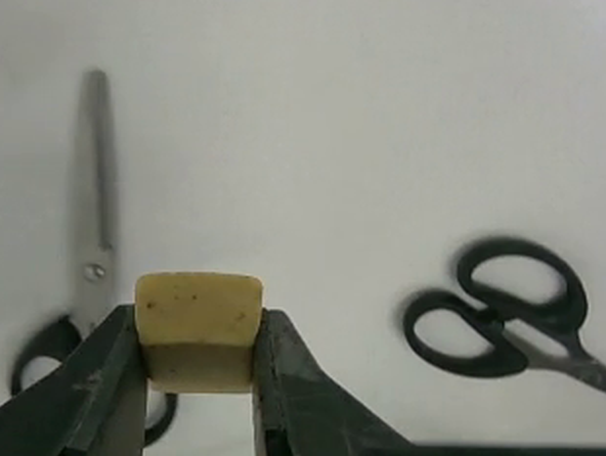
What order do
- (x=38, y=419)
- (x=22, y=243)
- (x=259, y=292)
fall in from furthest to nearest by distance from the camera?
1. (x=22, y=243)
2. (x=259, y=292)
3. (x=38, y=419)

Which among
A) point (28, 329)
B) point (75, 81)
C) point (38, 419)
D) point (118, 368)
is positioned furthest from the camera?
point (28, 329)

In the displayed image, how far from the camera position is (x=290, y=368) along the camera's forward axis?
11.0 cm

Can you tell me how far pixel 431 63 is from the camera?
22.0cm

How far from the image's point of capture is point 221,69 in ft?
0.720

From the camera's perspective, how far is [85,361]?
4.37 inches

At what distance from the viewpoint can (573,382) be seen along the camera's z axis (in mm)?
298

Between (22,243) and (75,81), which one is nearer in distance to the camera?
(75,81)

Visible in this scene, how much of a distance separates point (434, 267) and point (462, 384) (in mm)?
59

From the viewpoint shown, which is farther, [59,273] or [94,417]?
[59,273]

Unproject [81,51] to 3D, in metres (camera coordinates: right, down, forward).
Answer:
(-0.064, -0.051, 0.214)

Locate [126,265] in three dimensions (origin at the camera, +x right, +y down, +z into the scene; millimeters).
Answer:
(-62, 12, 259)

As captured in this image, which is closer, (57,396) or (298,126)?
(57,396)

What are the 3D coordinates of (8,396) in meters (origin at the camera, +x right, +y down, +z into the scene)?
(-0.119, 0.067, 0.297)

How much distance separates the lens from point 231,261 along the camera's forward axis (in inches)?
10.24

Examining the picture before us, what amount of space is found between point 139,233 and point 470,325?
120 mm

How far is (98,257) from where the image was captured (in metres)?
0.256

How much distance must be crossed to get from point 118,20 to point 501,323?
0.165 metres

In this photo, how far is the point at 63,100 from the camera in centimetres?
22.3

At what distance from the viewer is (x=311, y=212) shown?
24.9 cm

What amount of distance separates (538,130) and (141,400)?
0.492 feet

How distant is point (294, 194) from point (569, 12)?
93 millimetres

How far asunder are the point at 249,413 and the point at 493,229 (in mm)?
121
